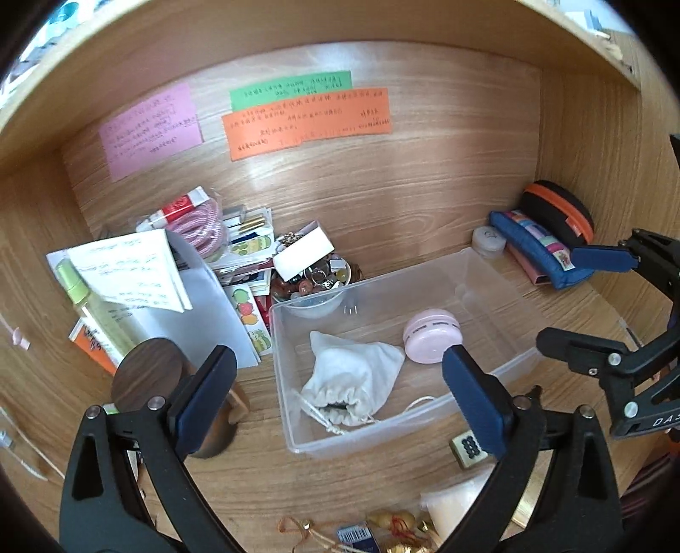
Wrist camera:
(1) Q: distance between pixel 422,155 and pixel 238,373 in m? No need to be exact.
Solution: Pixel 422,155 and pixel 238,373 sit about 0.39 meters from each other.
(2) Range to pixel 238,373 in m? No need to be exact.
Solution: The distance from the camera to pixel 238,373 comes out to 0.30 meters.
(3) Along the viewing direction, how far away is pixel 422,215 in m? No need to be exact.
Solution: Along the camera's viewing axis, pixel 422,215 is 0.39 meters out.
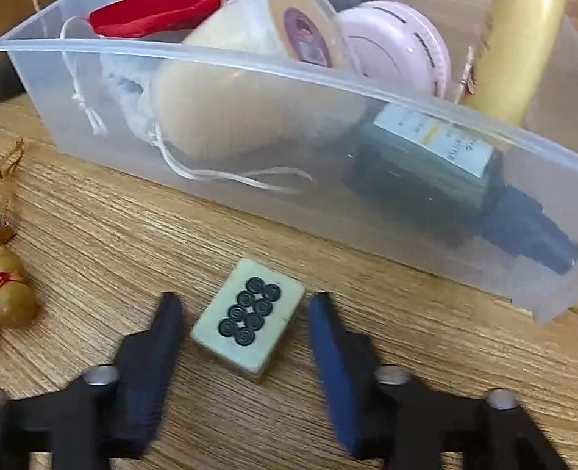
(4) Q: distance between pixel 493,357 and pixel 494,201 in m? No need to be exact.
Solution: Pixel 493,357 and pixel 494,201 sit about 0.06 meters from each other.
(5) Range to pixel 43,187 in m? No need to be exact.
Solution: The distance from the camera to pixel 43,187 comes out to 0.16 meters.
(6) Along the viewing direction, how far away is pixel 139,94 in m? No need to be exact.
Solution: Along the camera's viewing axis, pixel 139,94 is 0.12 meters out.
